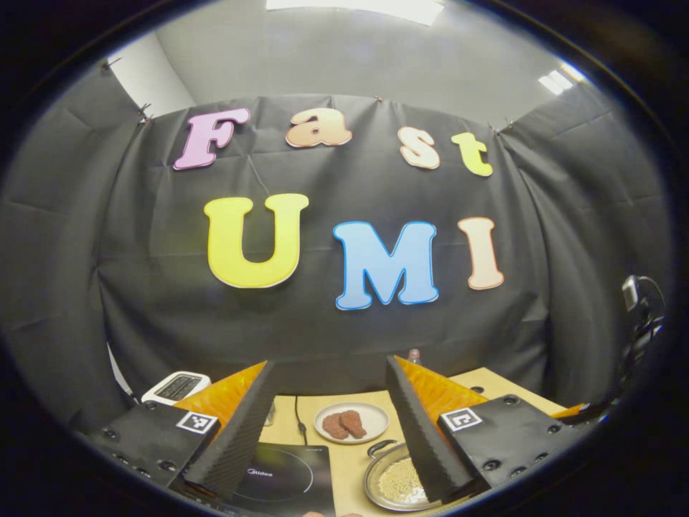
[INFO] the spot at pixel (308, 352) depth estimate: 27.9 inches
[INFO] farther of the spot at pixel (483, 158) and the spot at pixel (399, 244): the spot at pixel (483, 158)
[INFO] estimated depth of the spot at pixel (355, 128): 34.8 inches
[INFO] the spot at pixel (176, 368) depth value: 23.8 inches
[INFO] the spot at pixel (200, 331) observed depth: 25.4 inches
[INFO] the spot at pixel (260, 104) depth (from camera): 33.8 inches
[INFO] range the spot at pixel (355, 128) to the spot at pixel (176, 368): 54.1 inches
